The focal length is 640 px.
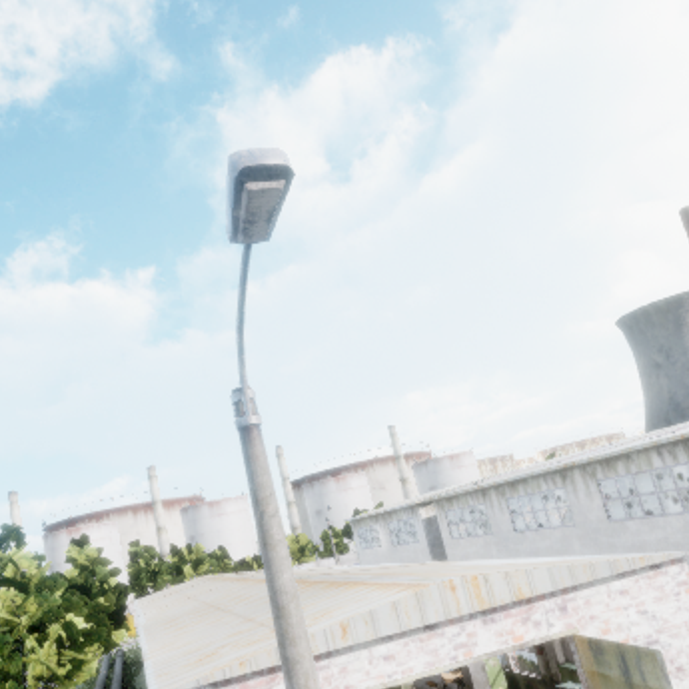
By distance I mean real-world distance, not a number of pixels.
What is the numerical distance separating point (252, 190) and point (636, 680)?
1250 cm

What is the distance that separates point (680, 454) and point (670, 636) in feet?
47.2

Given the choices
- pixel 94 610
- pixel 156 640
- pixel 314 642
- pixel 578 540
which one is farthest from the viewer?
pixel 578 540

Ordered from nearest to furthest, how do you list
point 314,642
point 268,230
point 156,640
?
point 268,230
point 314,642
point 156,640

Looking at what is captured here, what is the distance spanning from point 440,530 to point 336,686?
36.5 meters

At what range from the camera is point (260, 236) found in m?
5.61

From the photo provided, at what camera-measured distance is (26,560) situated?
874 inches

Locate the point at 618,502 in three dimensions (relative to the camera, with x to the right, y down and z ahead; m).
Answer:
(21.60, 13.06, 52.88)

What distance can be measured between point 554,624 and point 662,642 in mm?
2806

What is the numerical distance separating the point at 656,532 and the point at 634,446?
396 cm

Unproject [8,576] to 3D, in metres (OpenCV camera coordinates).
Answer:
(-12.38, 8.55, 21.47)

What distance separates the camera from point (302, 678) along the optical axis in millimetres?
5924

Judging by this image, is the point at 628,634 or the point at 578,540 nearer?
the point at 628,634

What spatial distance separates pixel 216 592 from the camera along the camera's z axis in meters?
31.1

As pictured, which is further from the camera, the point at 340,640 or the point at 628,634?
the point at 628,634

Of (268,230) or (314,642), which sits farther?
(314,642)

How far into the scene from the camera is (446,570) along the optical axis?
17.9 meters

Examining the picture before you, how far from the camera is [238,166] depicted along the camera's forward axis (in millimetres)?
5032

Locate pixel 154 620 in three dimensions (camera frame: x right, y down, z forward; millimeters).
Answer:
(-8593, 12453, 26721)

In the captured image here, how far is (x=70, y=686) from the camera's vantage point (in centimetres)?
2035

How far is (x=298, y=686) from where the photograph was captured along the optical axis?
5900 mm

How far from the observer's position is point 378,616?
504 inches

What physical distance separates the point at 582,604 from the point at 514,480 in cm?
2434
